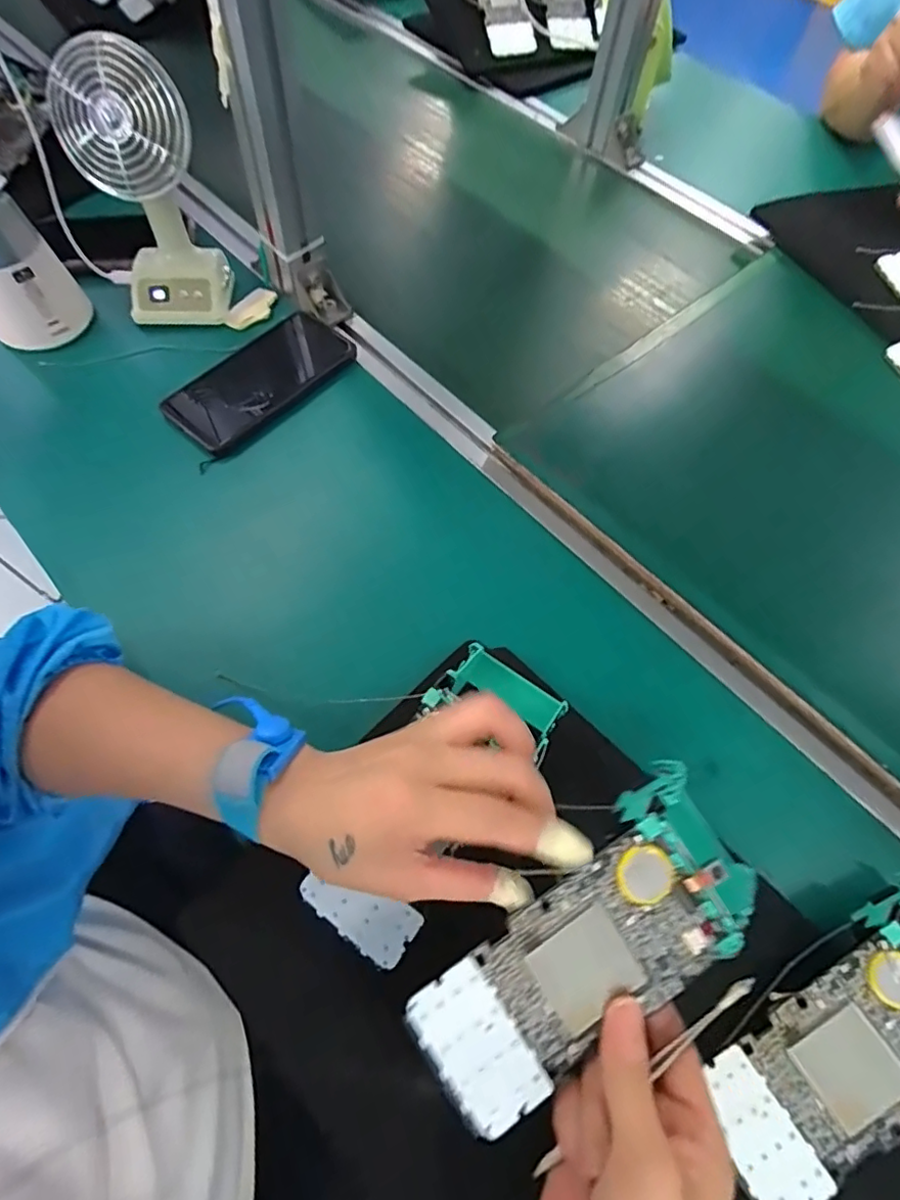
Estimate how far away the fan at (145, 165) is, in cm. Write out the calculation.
Edge pixels: (83, 32), (208, 324)
Real size ≈ 25.7 cm
Size in pixels = √((208 − 83)² + (324 − 32)²) = 318 px
Focal length ≈ 580 px
Distance = focal length × real size ÷ size in pixels = 580 × 25.7 ÷ 318 = 46.9 cm
